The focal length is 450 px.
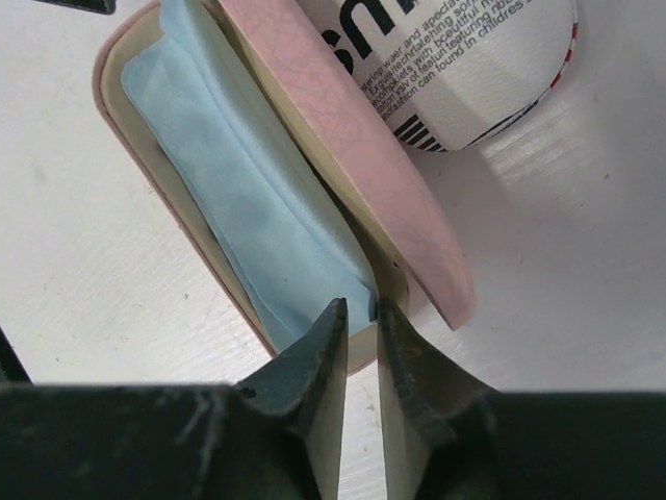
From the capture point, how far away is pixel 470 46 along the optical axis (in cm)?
11.2

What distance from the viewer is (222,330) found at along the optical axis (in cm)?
22.7

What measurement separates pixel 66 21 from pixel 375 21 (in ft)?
0.595

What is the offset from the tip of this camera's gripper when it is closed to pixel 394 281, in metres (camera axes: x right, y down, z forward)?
(0.015, -0.006, 0.006)

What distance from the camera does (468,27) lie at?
0.363 ft

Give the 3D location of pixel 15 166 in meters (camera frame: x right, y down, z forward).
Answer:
(-0.186, -0.049, 0.272)

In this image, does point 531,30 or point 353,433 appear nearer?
point 531,30

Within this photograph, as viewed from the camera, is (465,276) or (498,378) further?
(498,378)

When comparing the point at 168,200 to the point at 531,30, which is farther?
the point at 168,200

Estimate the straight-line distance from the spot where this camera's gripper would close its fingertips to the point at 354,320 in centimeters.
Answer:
1.3

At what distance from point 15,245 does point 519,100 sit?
0.307 m

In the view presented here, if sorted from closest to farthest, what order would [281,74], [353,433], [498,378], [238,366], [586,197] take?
1. [281,74]
2. [586,197]
3. [498,378]
4. [353,433]
5. [238,366]

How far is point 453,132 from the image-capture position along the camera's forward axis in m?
0.127

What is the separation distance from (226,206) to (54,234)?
0.149 m

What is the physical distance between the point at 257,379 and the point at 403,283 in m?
0.085

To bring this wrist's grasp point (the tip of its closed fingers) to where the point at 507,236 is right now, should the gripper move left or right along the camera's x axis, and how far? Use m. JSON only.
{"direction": "right", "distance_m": 0.054}

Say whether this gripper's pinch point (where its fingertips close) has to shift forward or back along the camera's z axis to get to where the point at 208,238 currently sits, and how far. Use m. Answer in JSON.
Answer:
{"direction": "forward", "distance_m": 0.031}

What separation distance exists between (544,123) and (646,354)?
8.4 centimetres

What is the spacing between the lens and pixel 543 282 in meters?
0.151

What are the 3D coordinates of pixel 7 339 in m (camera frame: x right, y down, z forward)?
(-0.232, 0.064, 0.332)

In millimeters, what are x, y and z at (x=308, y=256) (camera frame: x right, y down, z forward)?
(-10, 2, 168)

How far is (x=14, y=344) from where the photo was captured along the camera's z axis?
1.047 ft

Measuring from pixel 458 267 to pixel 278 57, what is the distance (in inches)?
2.51

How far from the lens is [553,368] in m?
0.156

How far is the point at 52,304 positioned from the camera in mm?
288

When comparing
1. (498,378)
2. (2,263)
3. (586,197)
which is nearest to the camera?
(586,197)

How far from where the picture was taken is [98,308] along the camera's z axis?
0.268 metres
